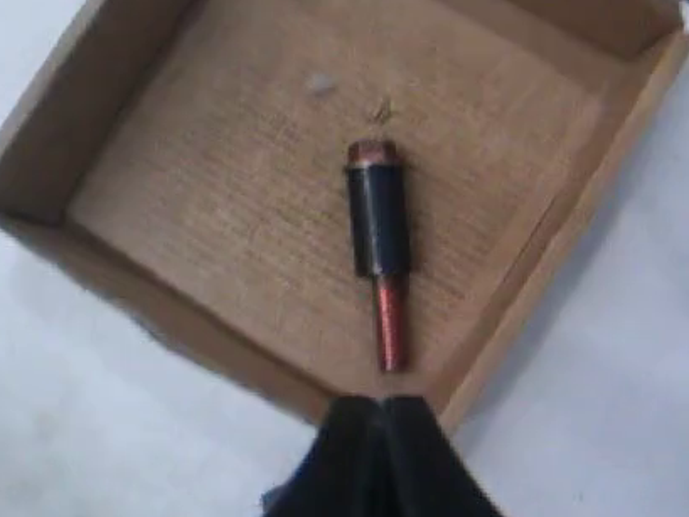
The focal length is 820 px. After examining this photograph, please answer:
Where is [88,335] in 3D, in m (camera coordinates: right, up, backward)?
(-0.085, -0.026, -0.281)

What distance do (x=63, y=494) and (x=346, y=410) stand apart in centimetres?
19.9

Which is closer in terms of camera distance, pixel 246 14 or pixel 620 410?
pixel 620 410

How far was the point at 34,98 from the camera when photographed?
25.0 centimetres

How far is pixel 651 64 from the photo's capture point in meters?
0.235

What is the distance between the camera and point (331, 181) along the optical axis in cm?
27.5

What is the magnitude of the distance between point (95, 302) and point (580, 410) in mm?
162

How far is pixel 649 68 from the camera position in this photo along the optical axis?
23.2 centimetres

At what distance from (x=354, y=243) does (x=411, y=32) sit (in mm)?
76

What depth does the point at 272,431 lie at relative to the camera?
27.1 cm

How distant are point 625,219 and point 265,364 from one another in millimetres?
124

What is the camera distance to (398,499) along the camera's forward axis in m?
0.091

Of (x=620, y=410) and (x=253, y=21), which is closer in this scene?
(x=620, y=410)

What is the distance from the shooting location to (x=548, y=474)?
10.19 inches

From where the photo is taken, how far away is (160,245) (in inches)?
11.03

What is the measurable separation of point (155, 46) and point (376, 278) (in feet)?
0.359

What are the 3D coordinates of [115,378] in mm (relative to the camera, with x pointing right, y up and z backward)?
(-75, -39, -279)

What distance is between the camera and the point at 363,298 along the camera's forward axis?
0.269 meters

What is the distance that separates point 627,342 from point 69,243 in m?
0.181

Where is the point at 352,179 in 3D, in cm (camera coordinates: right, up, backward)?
(0.3, 2.5, -26.0)
